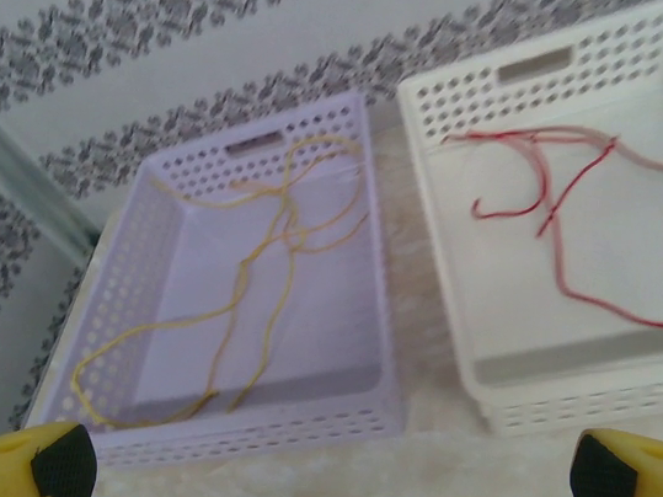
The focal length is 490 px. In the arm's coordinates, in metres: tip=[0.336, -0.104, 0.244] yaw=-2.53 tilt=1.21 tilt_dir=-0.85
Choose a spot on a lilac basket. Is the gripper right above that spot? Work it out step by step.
Lilac basket: pixel (329, 385)
Where the gripper would land: below the picture
Gap right in the picture: about -0.069 m
Gap up in the picture: about 0.149 m
Picture right, in the arm's axes = (cos(yaw), sin(yaw)) = (cos(-2.53), sin(-2.53)) = (-0.819, -0.574)
Picture up, in the arm's axes = (-sin(yaw), cos(yaw)) = (0.574, -0.819)
Move = gap right * picture right + gap up * picture up = -0.069 * (-0.819, -0.574) + 0.149 * (0.574, -0.819) = (0.142, -0.082) m
Target = tip + move = (0.336, -0.104) + (0.142, -0.082) = (0.478, -0.186) m
Distance to move = sqrt(0.142^2 + (-0.082)^2) = 0.164 m
Lined up (within 0.02 m)? 0.164 >= 0.02, so no
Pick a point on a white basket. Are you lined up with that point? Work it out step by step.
White basket: pixel (547, 361)
Where the gripper would land: below the picture
Gap right in the picture: about 0.087 m
Gap up in the picture: about 0.140 m
Picture right, in the arm's axes = (cos(yaw), sin(yaw)) = (cos(-2.53), sin(-2.53)) = (-0.819, -0.574)
Picture up, in the arm's axes = (-sin(yaw), cos(yaw)) = (0.574, -0.819)
Move = gap right * picture right + gap up * picture up = 0.087 * (-0.819, -0.574) + 0.140 * (0.574, -0.819) = (0.009, -0.165) m
Target = tip + move = (0.336, -0.104) + (0.009, -0.165) = (0.345, -0.269) m
Distance to move = sqrt(0.009^2 + (-0.165)^2) = 0.165 m
Lined up (within 0.02 m)? 0.165 >= 0.02, so no
